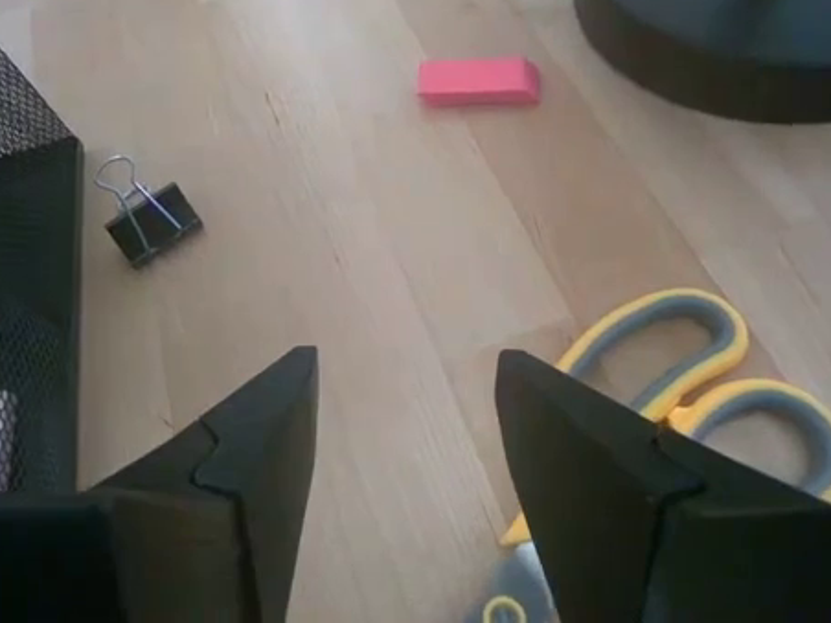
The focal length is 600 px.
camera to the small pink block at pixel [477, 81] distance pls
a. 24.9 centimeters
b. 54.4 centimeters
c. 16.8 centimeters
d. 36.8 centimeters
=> a
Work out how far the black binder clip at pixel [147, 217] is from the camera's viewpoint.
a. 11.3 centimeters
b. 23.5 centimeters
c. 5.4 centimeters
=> b
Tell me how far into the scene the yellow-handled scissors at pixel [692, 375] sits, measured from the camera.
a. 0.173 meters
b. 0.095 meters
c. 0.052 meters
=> a
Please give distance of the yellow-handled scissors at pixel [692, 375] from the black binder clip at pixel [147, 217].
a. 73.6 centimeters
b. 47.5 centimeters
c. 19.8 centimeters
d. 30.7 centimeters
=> c
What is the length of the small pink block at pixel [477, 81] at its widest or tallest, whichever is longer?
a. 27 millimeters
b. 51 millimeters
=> b
